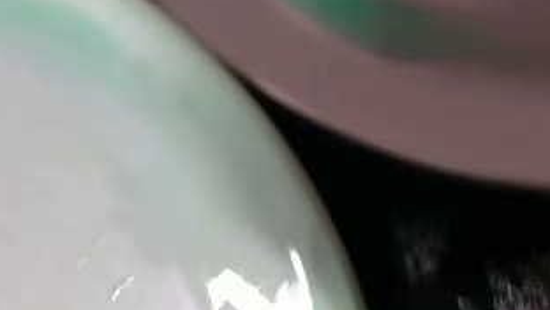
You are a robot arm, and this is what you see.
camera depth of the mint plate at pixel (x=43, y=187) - 0.131 m
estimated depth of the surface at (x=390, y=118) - 0.097 m
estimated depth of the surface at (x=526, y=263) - 0.102 m
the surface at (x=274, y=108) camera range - 0.111 m
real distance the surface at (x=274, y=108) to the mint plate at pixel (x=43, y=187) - 0.055 m
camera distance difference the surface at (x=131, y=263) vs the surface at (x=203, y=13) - 0.022 m
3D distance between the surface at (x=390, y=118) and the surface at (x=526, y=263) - 0.038 m
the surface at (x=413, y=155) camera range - 0.093 m
